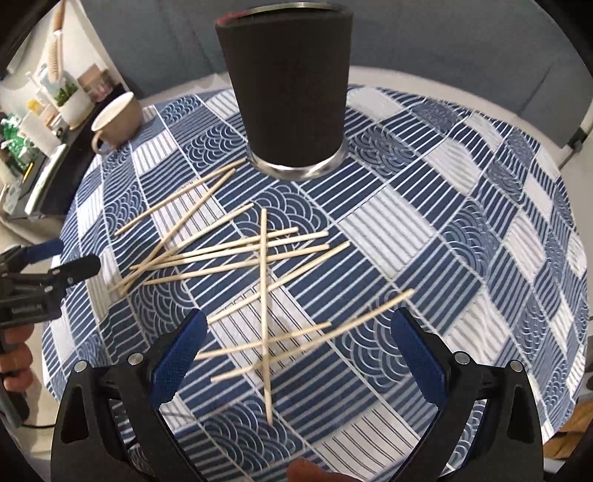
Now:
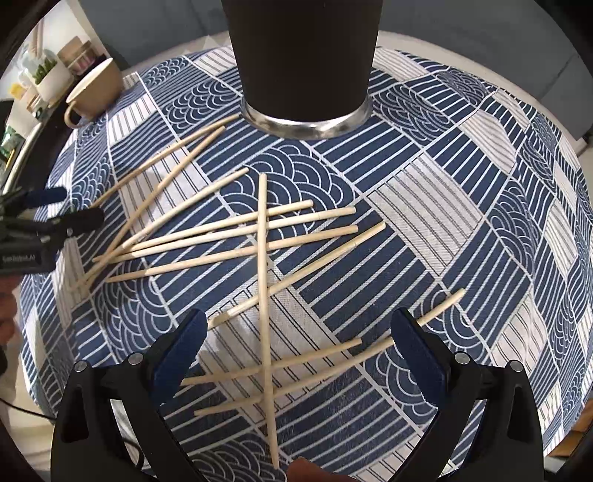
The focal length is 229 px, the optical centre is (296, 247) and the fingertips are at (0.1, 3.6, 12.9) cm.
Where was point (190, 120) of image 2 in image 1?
[207, 161]
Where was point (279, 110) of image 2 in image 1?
[275, 158]
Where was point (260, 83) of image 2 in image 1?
[260, 137]
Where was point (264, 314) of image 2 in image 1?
[264, 304]
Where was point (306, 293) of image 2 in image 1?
[292, 290]
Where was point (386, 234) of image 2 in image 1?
[350, 250]
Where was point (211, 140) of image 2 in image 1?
[225, 180]
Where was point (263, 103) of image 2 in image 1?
[263, 152]
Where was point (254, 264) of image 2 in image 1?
[258, 271]
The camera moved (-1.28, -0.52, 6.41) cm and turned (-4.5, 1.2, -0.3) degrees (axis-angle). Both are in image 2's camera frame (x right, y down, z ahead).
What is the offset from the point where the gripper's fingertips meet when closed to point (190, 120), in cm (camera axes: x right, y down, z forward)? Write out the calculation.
Same point in image 1: (207, 161)
Lens distortion: too large to triangulate
Estimated depth ≈ 17.9 cm
Right of the camera ≈ -10.2 cm
Down from the camera ≈ -12.2 cm
From the fingertips = (right, down, depth) − fingertips = (-10.2, -12.2, 17.9) − (0.1, 3.6, 12.9) = (-10.3, -15.8, 5.0) cm
Is that point where the fingertips would close? no
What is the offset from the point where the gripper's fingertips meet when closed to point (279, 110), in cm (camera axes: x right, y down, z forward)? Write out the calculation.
Same point in image 1: (275, 158)
Lens distortion: too large to triangulate
Estimated depth ≈ 14.6 cm
Right of the camera ≈ -1.2 cm
Down from the camera ≈ -10.0 cm
From the fingertips = (right, down, depth) − fingertips = (-1.2, -10.0, 14.6) − (0.1, 3.6, 12.9) = (-1.3, -13.6, 1.7) cm
Is that point where the fingertips would close? no
